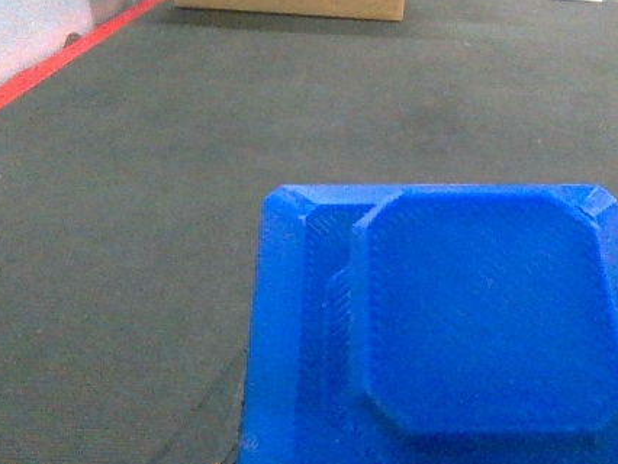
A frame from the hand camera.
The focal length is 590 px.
**Question:** Find the distance between the spot at pixel <578, 176> and the camera. No need to be exact.
**Answer:** The spot at pixel <578, 176> is at a depth of 603 mm.

**Question:** Find the distance between the spot at pixel <464, 340> and the camera. No need to be exact.
**Answer:** The spot at pixel <464, 340> is at a depth of 62 mm.

**Question:** Find the distance between the spot at pixel <393, 142> and the camera. No need to be exact.
**Answer:** The spot at pixel <393, 142> is at a depth of 669 mm.

**Question:** Find the distance between the spot at pixel <83, 219> and the camera. No need to be exact.
**Answer:** The spot at pixel <83, 219> is at a depth of 540 mm.

**Question:** Find the distance between the spot at pixel <299, 154> and the camera. No need to be exact.
**Answer:** The spot at pixel <299, 154> is at a depth of 644 mm.

**Question:** Find the distance between the spot at pixel <93, 94> and the camera. No need to be exact.
**Answer:** The spot at pixel <93, 94> is at a depth of 796 mm.

